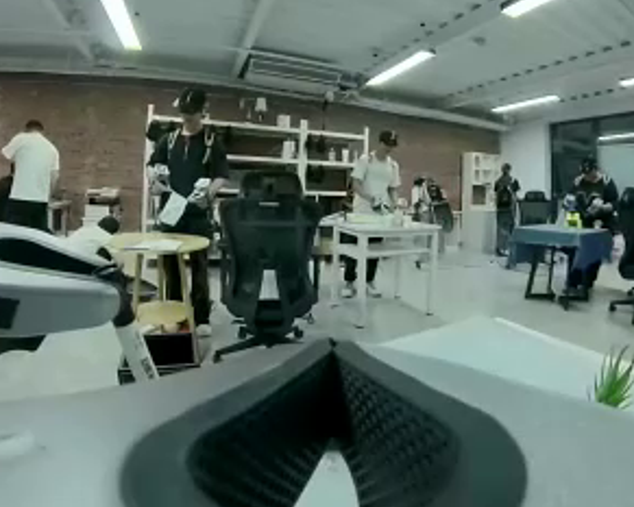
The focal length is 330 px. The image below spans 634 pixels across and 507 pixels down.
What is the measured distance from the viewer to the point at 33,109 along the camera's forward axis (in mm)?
3276

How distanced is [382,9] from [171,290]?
304.6 cm

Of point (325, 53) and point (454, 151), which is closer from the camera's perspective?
point (325, 53)

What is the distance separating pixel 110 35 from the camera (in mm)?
3046

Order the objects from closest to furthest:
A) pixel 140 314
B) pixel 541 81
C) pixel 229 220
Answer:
pixel 229 220
pixel 140 314
pixel 541 81

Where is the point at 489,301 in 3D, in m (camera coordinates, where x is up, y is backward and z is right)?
(-0.511, -2.989, 1.643)

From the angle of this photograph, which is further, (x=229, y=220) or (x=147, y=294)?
(x=147, y=294)

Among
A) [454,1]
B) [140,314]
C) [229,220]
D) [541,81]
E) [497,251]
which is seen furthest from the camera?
[497,251]

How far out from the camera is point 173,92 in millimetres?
3759

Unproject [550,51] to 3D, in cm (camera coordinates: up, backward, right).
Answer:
(223.2, -280.4, 272.7)

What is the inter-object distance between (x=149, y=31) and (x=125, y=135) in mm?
1361

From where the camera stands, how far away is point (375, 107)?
174.62 inches

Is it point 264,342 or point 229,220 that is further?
point 264,342

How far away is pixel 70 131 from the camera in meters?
3.50

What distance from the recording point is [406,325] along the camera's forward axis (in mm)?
2552

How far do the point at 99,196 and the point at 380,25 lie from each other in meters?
3.87

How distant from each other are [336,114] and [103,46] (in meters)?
3.34

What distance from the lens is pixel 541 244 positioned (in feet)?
8.90

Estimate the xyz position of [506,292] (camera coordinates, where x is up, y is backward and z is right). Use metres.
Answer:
(-0.474, -3.198, 1.968)

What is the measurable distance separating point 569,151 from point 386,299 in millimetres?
4099

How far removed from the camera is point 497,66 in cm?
342.4

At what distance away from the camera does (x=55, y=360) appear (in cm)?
171.6

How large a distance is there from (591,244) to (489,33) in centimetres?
236.0
